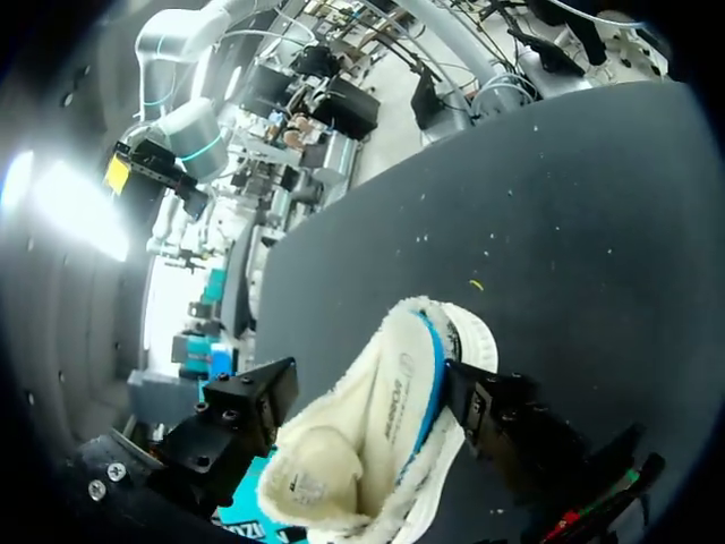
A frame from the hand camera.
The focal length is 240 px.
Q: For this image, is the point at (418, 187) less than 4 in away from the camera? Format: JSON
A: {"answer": false}
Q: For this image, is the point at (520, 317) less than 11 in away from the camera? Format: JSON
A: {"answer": true}
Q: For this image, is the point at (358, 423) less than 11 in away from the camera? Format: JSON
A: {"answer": true}
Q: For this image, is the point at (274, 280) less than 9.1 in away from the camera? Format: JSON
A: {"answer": false}
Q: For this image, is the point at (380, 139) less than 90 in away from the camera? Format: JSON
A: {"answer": true}
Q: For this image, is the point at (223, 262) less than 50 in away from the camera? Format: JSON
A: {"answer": false}
